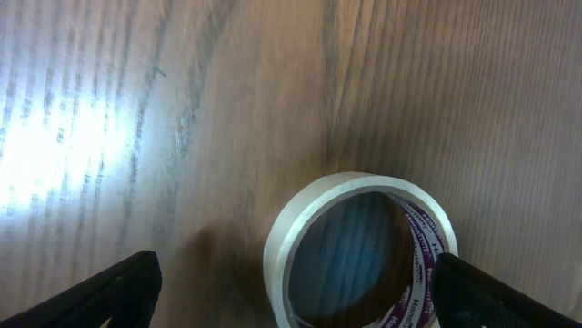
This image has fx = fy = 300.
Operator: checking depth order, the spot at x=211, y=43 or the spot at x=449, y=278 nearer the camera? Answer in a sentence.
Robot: Out of the spot at x=211, y=43 and the spot at x=449, y=278, closest to the camera is the spot at x=449, y=278.
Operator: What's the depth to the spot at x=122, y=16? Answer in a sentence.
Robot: Looking through the camera, the spot at x=122, y=16 is about 4.8 in away.
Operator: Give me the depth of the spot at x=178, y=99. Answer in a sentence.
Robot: From where the picture was taken, the spot at x=178, y=99 is about 5.1 in away.
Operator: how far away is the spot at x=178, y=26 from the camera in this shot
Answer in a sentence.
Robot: The spot at x=178, y=26 is at a depth of 5.0 in.
